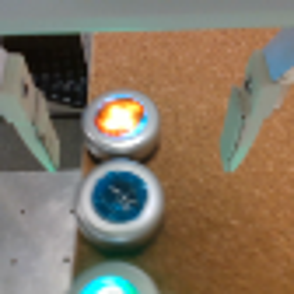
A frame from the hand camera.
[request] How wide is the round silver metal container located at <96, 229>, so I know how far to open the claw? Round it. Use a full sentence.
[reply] From the image, the width of the round silver metal container located at <96, 229> is estimated at 6 cm.
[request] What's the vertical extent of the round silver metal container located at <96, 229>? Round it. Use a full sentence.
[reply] The round silver metal container located at <96, 229> stands 4 cm high.
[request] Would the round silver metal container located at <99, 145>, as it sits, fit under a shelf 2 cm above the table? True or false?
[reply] false
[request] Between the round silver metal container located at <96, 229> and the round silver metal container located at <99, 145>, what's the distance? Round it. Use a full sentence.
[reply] A straight line from the round silver metal container located at <96, 229> to the round silver metal container located at <99, 145> would be 7 cm long.
